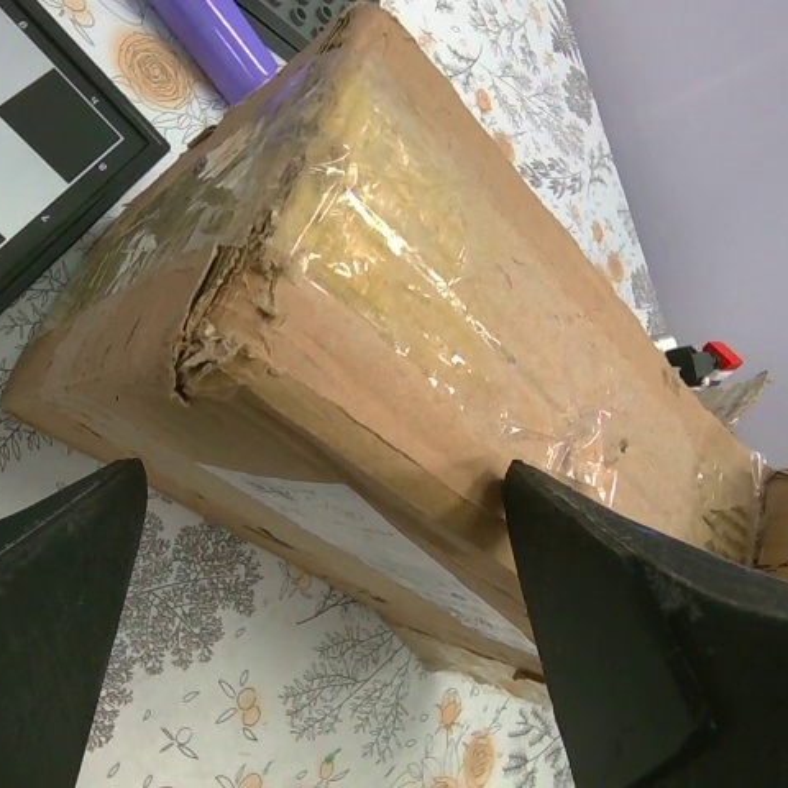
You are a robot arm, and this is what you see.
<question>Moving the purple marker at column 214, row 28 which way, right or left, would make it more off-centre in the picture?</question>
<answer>left</answer>
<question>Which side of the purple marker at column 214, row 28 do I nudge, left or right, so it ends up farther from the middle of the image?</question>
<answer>right</answer>
